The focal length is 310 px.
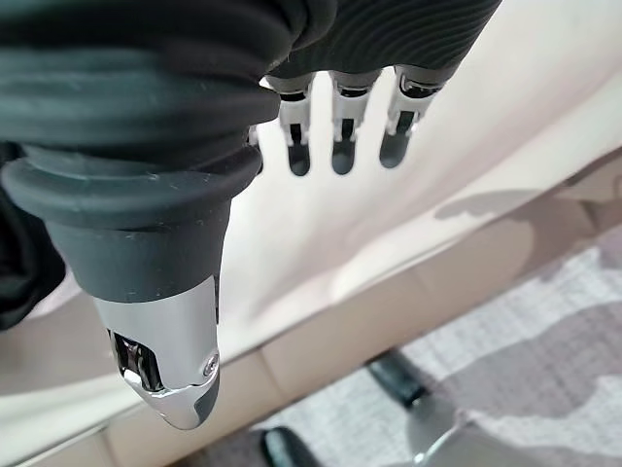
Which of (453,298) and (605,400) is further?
(605,400)

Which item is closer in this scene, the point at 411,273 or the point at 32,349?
the point at 32,349

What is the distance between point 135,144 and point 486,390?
63.4 centimetres

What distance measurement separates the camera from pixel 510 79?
23.0 centimetres

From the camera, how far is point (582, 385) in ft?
1.60

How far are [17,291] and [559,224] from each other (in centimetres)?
49.9

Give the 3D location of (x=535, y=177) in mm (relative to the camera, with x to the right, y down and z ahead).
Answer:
(226, -66, 289)

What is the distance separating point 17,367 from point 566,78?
455mm

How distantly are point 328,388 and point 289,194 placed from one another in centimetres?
44.3

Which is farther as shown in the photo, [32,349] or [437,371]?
[437,371]

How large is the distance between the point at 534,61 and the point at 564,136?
0.259 ft

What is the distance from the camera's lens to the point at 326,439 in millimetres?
530

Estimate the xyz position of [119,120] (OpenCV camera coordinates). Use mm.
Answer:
(-24, -17, 41)

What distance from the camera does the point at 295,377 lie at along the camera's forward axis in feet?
1.12

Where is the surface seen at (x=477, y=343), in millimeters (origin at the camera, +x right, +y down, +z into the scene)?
(317, 168, 536)

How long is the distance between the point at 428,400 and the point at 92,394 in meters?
0.49

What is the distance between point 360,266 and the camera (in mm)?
300

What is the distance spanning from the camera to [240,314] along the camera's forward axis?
26.4 cm

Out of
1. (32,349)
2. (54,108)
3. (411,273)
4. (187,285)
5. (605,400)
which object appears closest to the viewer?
(54,108)

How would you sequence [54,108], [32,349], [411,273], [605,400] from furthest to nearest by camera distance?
[605,400]
[411,273]
[32,349]
[54,108]

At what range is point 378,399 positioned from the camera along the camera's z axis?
535 millimetres

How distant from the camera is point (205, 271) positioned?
6.3cm

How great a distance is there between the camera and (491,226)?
1.115 feet
